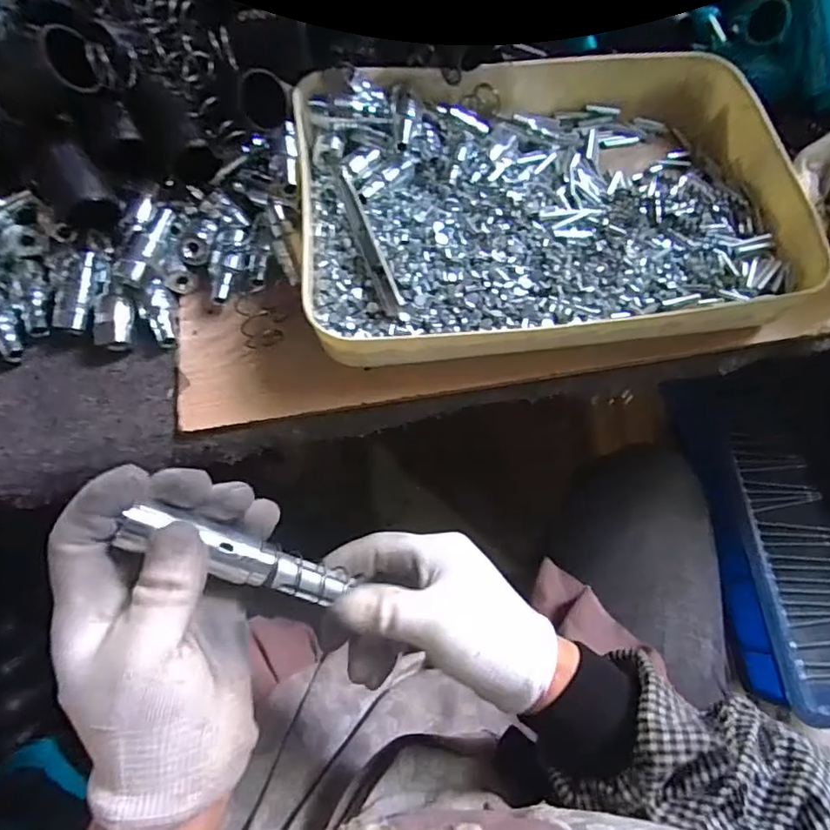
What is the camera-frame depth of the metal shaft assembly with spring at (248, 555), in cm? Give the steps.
Edges: (118, 519), (348, 591)
True span across the view ≈ 11.8 cm
Span in pixels = √((348 − 118)² + (591 − 519)²) = 241 px
Focal length ≈ 550 px
Depth = focal length × true span / span in pixels = 550 × 11.8 / 241 = 26.9 cm
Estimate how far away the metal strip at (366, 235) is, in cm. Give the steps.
Edges: (337, 169), (398, 318)
True span across the view ≈ 10.0 cm
Span in pixels = √((398 − 337)² + (318 − 169)²) = 161 px
Depth = focal length × true span / span in pixels = 550 × 10.0 / 161 = 34.2 cm
